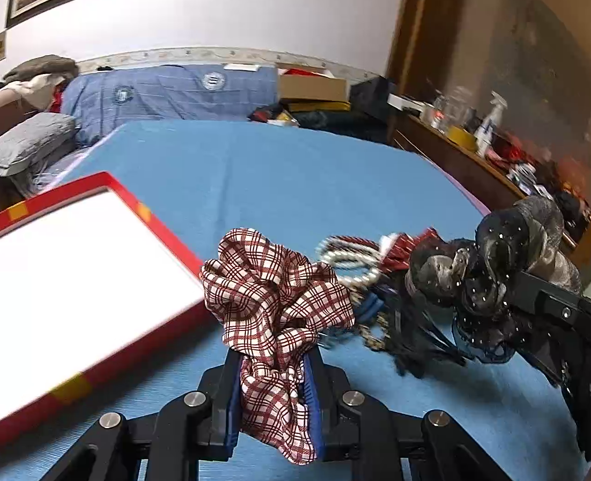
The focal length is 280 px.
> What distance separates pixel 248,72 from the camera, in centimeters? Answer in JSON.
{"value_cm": 144.8}
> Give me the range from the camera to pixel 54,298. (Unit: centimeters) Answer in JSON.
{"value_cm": 17.0}
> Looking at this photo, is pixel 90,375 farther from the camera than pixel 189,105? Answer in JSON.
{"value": false}
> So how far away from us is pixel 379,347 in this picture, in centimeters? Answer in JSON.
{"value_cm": 21.0}
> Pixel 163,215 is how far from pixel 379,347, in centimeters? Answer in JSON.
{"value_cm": 26.5}
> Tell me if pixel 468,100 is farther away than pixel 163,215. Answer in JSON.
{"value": true}
